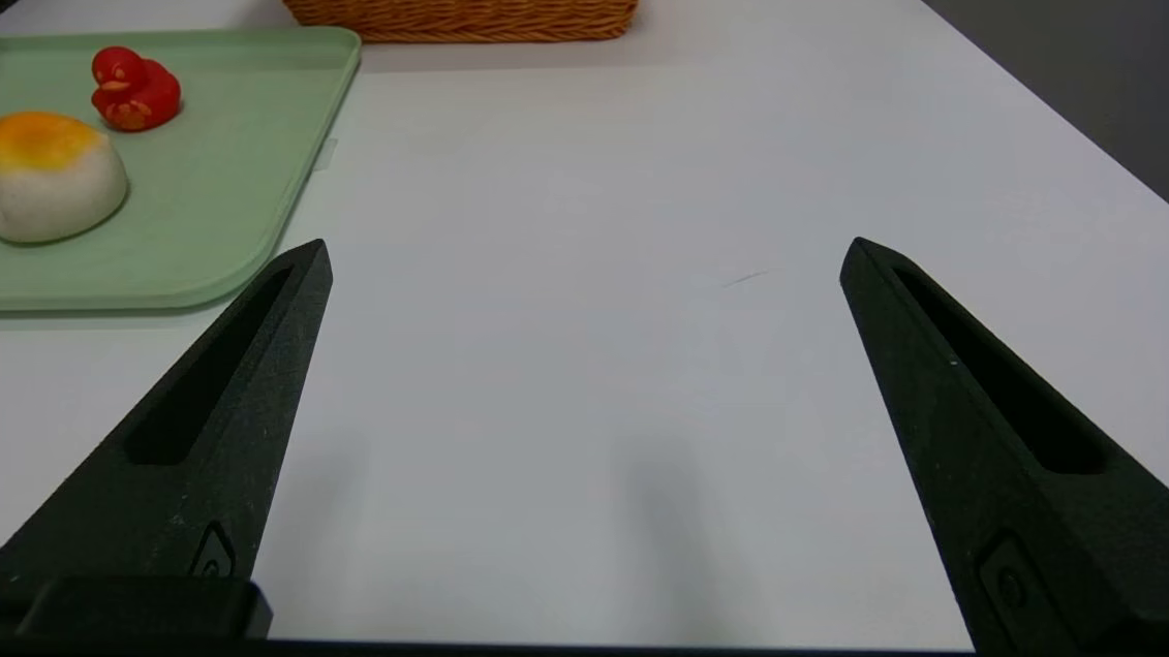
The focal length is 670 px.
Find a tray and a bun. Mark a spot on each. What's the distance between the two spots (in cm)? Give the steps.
Tray: at (273, 173), depth ~ 33.7 cm
Bun: at (43, 176), depth ~ 28.4 cm
Gap in the image plane ~ 7.9 cm
Depth gap = 33.7 - 28.4 = 5.3 cm
Distance = sqrt(gap in the image plane**2 + depth gap**2) = sqrt(7.9**2 + 5.3**2) = 9.5 cm
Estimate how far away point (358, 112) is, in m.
0.383
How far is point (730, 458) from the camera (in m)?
0.212
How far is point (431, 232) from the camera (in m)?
0.301
